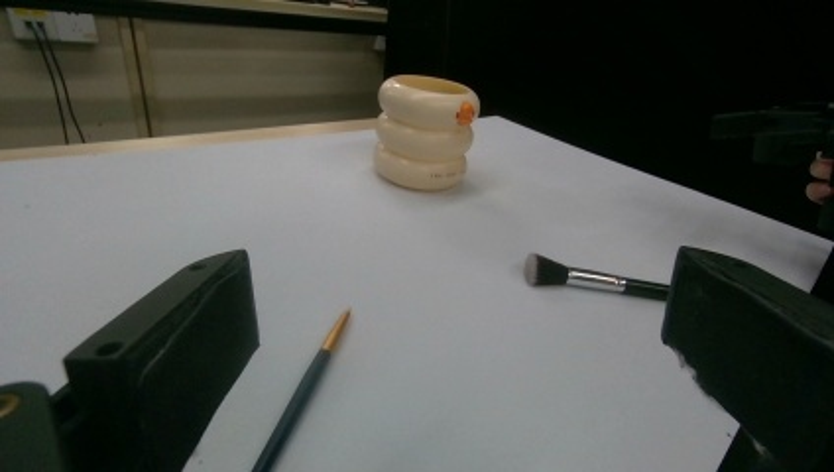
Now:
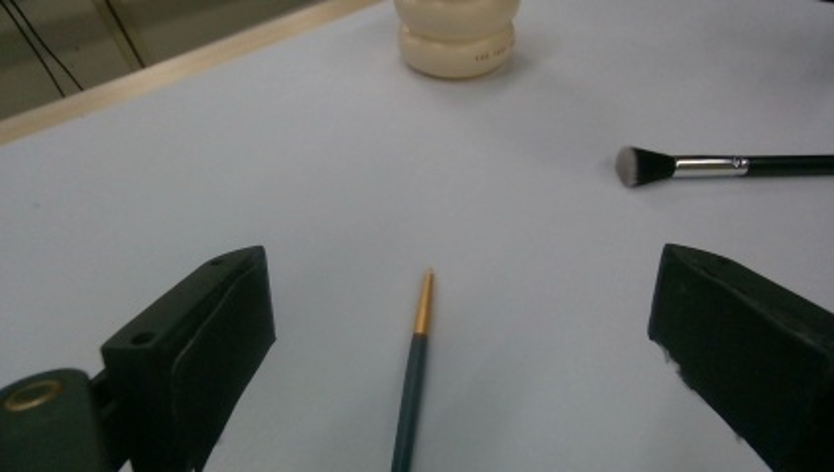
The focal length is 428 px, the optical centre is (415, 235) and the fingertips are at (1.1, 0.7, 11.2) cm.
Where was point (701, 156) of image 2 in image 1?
[589, 271]
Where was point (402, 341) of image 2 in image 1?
[308, 352]
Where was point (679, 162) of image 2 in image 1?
[572, 272]
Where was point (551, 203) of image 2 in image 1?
[465, 285]
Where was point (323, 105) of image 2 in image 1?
[299, 186]
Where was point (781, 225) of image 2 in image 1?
[645, 331]
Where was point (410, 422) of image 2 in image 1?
[291, 417]
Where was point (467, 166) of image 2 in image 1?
[404, 248]
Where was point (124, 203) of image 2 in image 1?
[103, 218]
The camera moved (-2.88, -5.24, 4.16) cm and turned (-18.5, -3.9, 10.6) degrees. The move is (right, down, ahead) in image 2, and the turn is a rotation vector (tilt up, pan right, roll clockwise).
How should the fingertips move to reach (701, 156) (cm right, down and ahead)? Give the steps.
Match in image 1: (589, 271)
Lens distortion: small
Without the rotation = (589, 271) rotated by (18.5, 3.9, -10.6) degrees = (622, 92)
Parallax in x = 622 - 701 = -79 px
Pixels from centre = 622 - 415 = 207 px
Depth = (focal length * move right - pixels from centre * move ahead) / parallax = (428 * (-2.88) - 207 * 4.16) / (-79) = (-1232.64 - 861.12) / (-79) = -2093.76 / (-79) = 26.5 cm
Right of the camera ≈ 17.9 cm
Down from the camera ≈ -5.0 cm
Offset = (right, down, depth) - fingertips = (17.9, -5.0, 26.5) - (1.1, 0.7, 11.2) = (16.8, -5.7, 15.3) cm
Would closing now pinch that exact spot? no
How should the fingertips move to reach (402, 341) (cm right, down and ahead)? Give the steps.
Match in image 1: (308, 352)
Lens distortion: small
Without the rotation = (308, 352) rotated by (18.5, 3.9, -10.6) degrees = (352, 225)
Parallax in y = 225 - 341 = -116 px
Pixels from centre = 225 - 235 = -10 px
Depth = (focal length * move down - pixels from centre * move ahead) / parallax = (428 * (-5.24) - (-10) * 4.16) / (-116) = (-2242.72 - (-41.6)) / (-116) = -2201.12 / (-116) = 19.0 cm
Right of the camera = (x - centre x) * depth / focal length = (402 - 415) * 19.0 / 428 = -0.6 cm
Down from the camera = (y - centre y) * depth / focal length = (341 - 235) * 19.0 / 428 = 4.7 cm
Offset = (right, down, depth) - fingertips = (-0.6, 4.7, 19.0) - (1.1, 0.7, 11.2) = (-1.7, 4.0, 7.8) cm
Would closing now pinch that exact spot? no
